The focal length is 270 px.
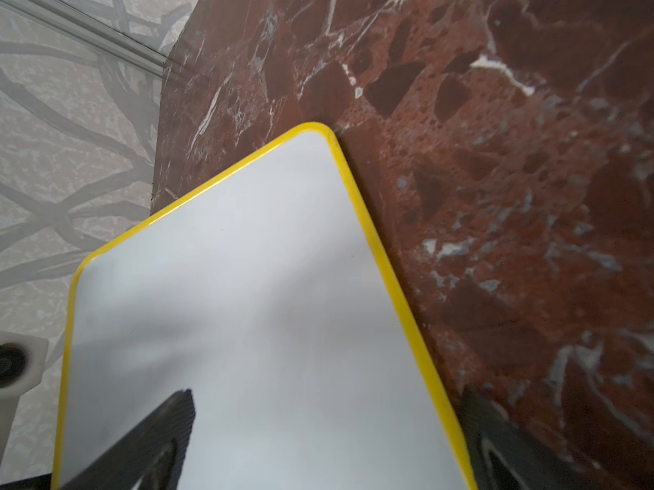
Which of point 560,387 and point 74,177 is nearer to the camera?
point 560,387

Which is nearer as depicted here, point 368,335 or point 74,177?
point 368,335

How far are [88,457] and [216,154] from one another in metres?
0.241

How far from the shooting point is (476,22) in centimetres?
10.9

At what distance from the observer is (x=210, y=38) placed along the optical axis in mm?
324

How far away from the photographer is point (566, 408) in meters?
0.080

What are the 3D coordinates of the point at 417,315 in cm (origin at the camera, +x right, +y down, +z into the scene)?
(3.8, 2.7, 11.4)

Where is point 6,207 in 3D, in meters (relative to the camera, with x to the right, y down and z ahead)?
(-0.459, -0.051, 0.391)

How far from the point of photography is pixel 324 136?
6.11 inches

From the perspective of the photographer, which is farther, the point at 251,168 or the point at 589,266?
the point at 251,168

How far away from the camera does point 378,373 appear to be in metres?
0.113

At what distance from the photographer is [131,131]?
1.647ft

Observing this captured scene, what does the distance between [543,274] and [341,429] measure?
9.3 centimetres

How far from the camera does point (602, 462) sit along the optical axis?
0.243ft

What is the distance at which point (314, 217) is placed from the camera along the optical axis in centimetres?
14.5

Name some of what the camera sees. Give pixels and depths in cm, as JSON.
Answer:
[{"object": "marble table", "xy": [536, 191], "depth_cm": 9.0}]

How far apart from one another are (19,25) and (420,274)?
2.168 ft

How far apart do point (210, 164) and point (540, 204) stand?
281 mm
